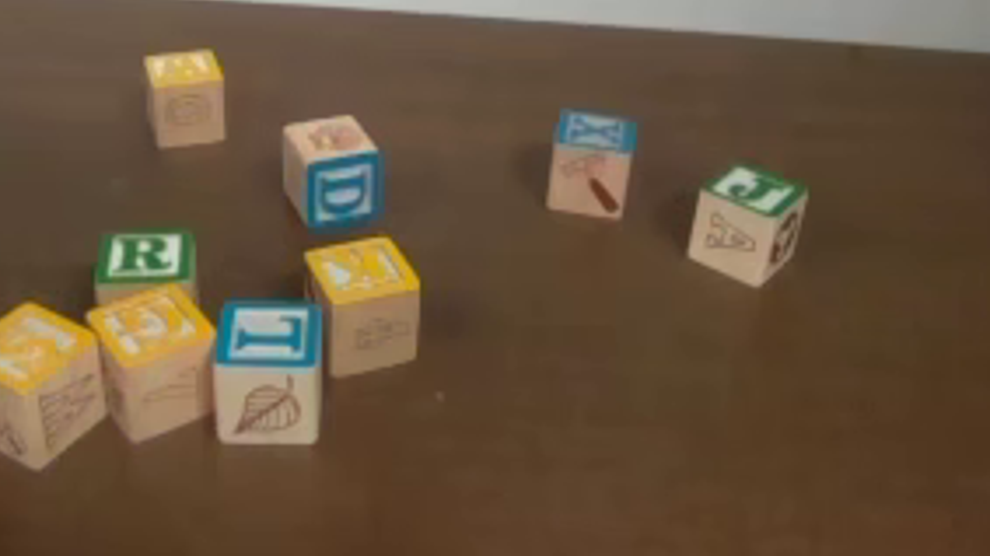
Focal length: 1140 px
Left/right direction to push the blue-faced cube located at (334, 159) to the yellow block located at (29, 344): left.
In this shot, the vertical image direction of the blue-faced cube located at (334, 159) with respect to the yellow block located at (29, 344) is up.
